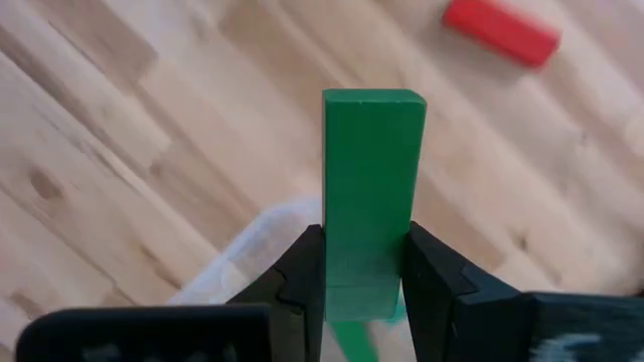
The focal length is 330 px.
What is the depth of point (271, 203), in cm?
27.1
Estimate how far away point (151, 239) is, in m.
0.286
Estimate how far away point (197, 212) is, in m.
0.279
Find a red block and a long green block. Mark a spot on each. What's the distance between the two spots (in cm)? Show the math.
Red block: pixel (517, 35), depth ≈ 22.1 cm
Long green block: pixel (374, 117), depth ≈ 8.2 cm
Difference in the image plane ≈ 14.5 cm
Depth difference = 22.1 − 8.2 = 13.9 cm
Distance = √(difference in the image plane² + depth difference²) = √(14.5² + 13.9²) = 20.1 cm
